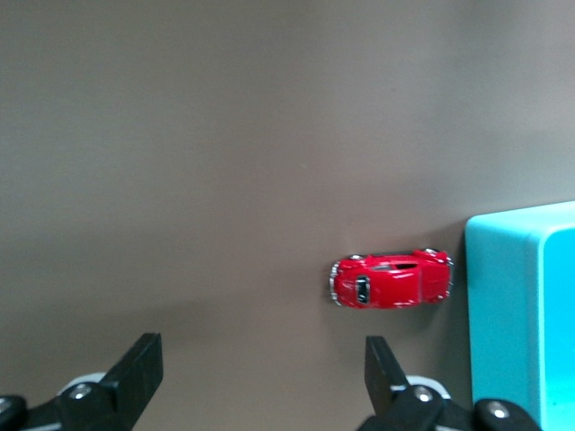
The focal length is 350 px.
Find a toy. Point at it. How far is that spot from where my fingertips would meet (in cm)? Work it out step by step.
Where the fingertips would meet: pixel (266, 343), depth ≈ 16.4 cm
Toy: pixel (386, 280), depth ≈ 22.2 cm
Ahead = object depth - fingertip depth = 22.2 - 16.4 = 5.8 cm
Right of the fingertips ≈ 7.3 cm
Down from the fingertips ≈ -1.9 cm
Total distance = sqrt(ahead^2 + right^2 + down^2) = sqrt(5.8^2 + 7.3^2 + (-1.9)^2) = 9.5 cm
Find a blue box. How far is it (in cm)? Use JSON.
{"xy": [519, 249], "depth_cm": 19.0}
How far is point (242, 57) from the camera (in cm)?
23.4
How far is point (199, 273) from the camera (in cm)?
24.0
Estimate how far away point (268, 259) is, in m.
0.244
